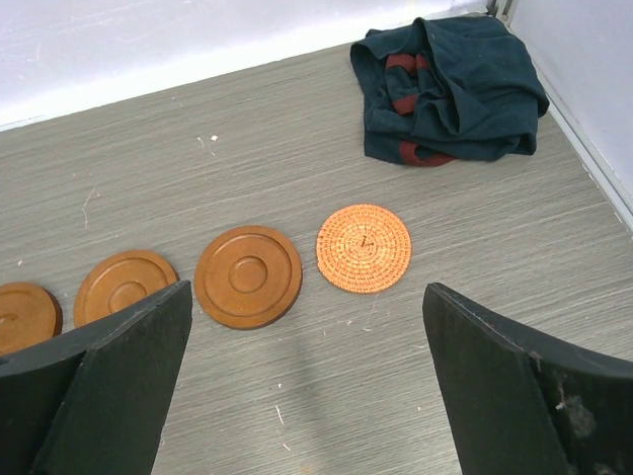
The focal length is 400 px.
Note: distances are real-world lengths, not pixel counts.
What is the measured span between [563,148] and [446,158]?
13.2 cm

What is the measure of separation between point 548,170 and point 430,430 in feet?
0.988

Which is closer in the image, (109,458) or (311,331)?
(109,458)

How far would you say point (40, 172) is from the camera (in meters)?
0.491

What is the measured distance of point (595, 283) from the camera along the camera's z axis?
1.237 ft

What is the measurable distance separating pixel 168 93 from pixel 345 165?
269mm

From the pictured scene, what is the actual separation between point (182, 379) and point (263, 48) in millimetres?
435

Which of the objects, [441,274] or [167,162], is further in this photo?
[167,162]

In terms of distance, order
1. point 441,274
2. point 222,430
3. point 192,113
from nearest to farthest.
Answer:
point 222,430
point 441,274
point 192,113

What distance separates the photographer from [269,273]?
0.397 metres

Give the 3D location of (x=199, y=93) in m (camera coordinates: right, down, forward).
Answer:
(-0.157, -0.191, 0.529)

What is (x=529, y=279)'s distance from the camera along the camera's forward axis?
384 millimetres

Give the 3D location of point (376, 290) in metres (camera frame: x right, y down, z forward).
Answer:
(0.058, 0.051, 0.386)

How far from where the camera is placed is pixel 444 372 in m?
0.125

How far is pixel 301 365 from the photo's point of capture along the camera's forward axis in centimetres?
36.5

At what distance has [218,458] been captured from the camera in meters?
0.336

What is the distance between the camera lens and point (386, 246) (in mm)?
404

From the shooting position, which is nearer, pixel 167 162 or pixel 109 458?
pixel 109 458

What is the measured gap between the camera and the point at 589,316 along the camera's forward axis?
0.364 meters

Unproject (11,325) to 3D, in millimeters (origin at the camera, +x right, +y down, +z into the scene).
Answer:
(-311, 90, 397)

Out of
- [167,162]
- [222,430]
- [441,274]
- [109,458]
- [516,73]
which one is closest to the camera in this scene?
[109,458]

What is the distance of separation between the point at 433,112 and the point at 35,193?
472 mm

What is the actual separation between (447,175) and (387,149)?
7.2 cm
